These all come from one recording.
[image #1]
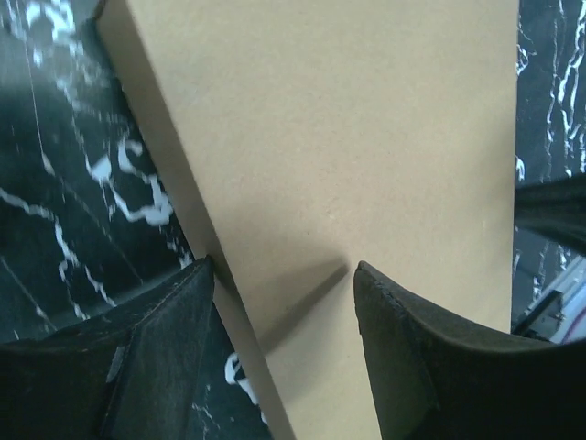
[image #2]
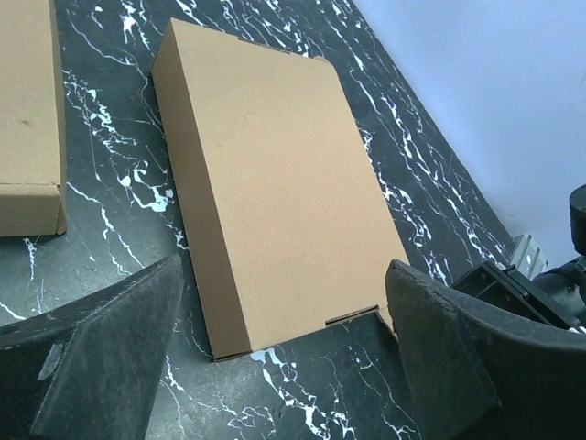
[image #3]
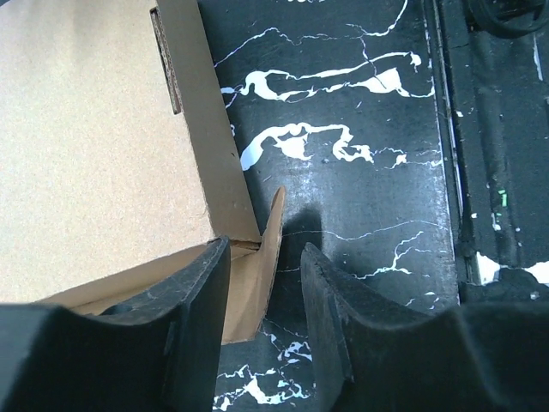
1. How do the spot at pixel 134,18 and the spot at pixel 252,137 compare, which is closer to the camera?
spot at pixel 134,18
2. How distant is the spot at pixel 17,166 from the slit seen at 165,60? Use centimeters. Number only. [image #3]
10.1
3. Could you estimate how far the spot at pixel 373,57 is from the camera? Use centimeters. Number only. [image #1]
13.5
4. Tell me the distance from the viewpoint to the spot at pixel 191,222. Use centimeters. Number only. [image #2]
27.2
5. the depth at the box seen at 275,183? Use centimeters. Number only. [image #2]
27.6
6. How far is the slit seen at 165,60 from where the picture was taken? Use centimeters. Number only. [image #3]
15.8
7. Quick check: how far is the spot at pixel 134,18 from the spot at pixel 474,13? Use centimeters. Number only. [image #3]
17.8
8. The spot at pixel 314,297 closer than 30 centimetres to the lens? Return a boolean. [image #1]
true
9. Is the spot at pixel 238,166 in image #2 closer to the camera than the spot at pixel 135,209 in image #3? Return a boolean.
false
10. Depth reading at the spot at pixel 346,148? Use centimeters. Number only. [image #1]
13.9
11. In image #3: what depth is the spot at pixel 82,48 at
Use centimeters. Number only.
17.6
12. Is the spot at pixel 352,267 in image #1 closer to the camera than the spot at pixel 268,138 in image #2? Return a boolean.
true
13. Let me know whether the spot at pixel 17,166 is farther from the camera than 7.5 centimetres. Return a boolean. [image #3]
true
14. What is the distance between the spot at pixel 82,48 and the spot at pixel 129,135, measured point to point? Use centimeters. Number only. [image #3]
6.2
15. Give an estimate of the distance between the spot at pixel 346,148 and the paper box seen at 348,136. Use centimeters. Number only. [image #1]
0.4
